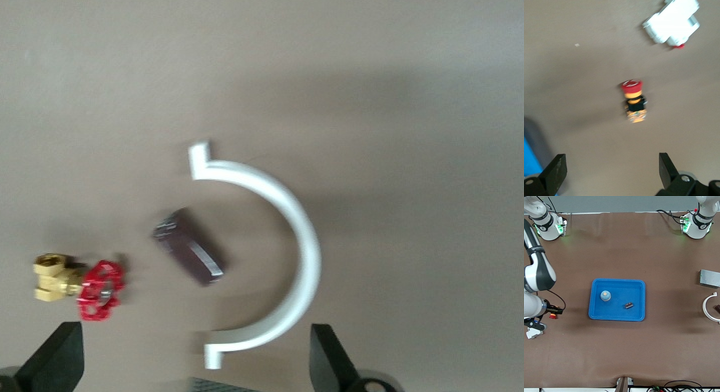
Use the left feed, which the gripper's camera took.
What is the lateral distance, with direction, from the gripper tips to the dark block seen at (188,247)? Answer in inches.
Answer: 0.6 in left to line up with the dark block seen at (188,247).
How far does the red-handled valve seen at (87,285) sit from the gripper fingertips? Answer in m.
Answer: Around 0.167 m, I'd say.
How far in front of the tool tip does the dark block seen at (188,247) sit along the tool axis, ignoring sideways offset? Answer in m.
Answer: The dark block seen at (188,247) is 0.143 m ahead.
